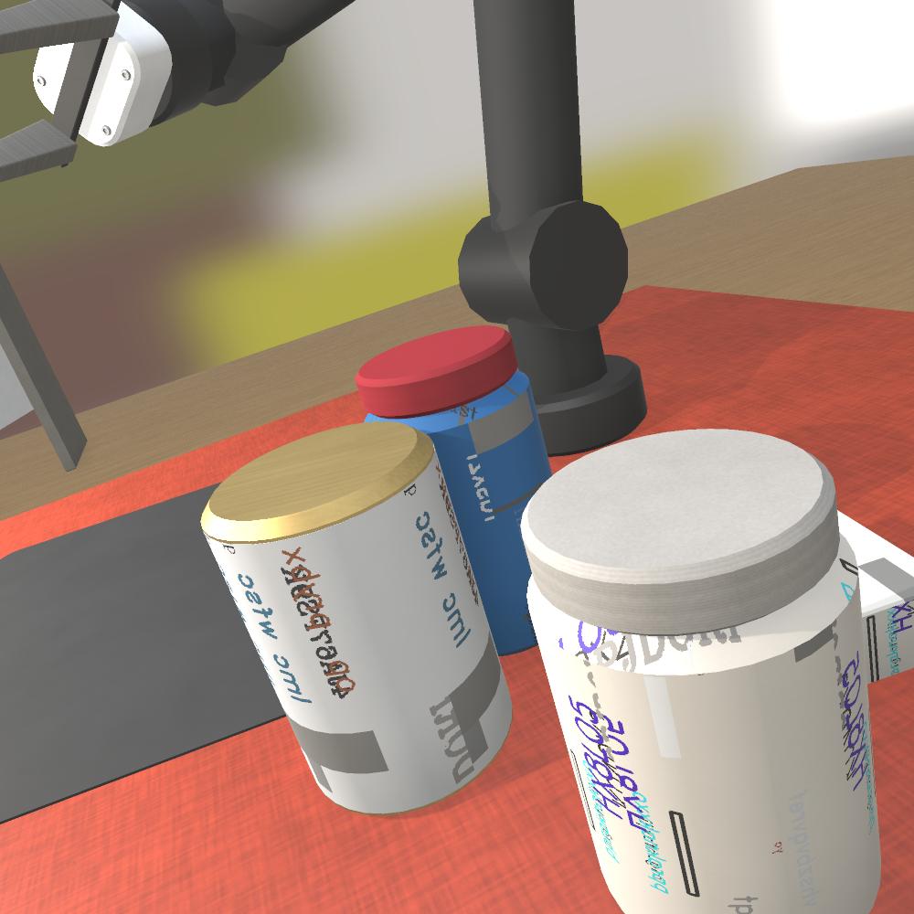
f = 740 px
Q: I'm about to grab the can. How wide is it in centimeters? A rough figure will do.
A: about 7 centimeters
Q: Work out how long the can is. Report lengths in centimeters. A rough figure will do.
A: about 12 centimeters
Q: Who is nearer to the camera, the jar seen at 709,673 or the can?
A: the jar
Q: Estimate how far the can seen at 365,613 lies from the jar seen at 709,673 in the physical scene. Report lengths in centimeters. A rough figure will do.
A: about 10 centimeters
